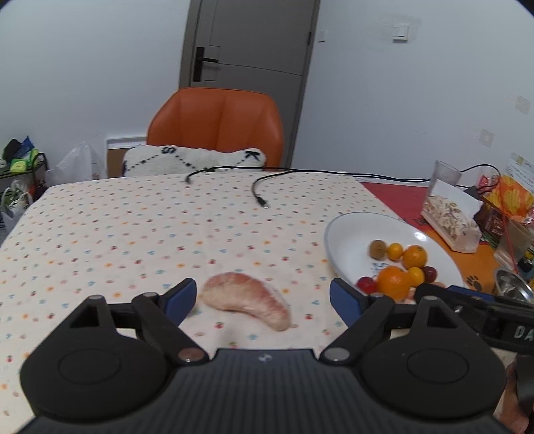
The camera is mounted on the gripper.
Suppose the pink pomelo segment is centered in the frame; which way should the camera turn to center the kiwi instead, left or right?
=> Right.
If a tape measure were stretched from the pink pomelo segment to the kiwi, which way would it unroll in the image, right or left?
=> Right.
Which side should I shove the tissue box seen at [449, 222] from, right or left, so it slides out of the frame across the more distant side edge?
=> Right.
Which side should I shove the tissue box seen at [449, 222] from, left or right, so it slides out of the frame across the more distant side edge?
=> Right.
